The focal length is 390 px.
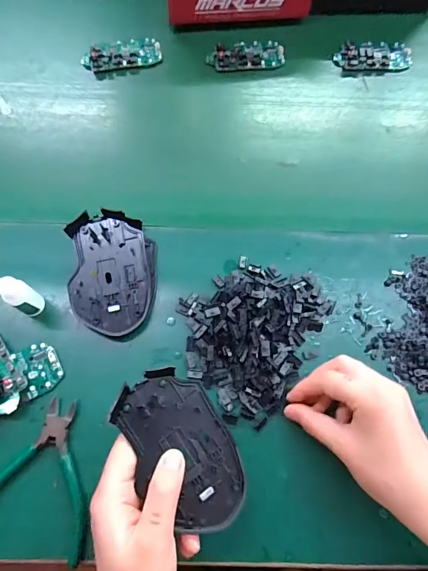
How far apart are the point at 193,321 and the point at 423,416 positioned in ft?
0.75

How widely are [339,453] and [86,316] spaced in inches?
9.60

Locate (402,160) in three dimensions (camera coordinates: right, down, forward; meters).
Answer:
(0.220, -0.146, 0.453)

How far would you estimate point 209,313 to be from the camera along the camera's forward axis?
1.199ft

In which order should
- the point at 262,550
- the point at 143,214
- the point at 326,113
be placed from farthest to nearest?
the point at 326,113
the point at 143,214
the point at 262,550

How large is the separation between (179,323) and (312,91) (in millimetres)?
339

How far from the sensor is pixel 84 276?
36.5 centimetres

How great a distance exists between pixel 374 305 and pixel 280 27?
402mm

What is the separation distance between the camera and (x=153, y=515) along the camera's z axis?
0.800ft

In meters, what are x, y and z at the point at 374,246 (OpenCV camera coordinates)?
(0.165, -0.040, 0.399)

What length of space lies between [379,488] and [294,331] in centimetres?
14.2

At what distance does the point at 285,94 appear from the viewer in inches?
19.06

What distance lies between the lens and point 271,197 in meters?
0.43

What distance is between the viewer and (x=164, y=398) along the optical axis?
28.6 centimetres

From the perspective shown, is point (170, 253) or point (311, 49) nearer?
point (170, 253)

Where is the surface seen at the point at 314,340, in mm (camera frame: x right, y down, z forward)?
(96, 52, 369)

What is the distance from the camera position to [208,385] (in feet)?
1.15

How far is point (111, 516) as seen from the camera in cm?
24.9

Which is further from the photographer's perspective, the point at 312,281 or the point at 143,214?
the point at 143,214

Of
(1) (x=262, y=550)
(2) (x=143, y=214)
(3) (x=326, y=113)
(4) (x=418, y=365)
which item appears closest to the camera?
(1) (x=262, y=550)

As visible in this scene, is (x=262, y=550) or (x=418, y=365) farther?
(x=418, y=365)

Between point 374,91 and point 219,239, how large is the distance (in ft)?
0.96

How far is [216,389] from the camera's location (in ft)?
1.15
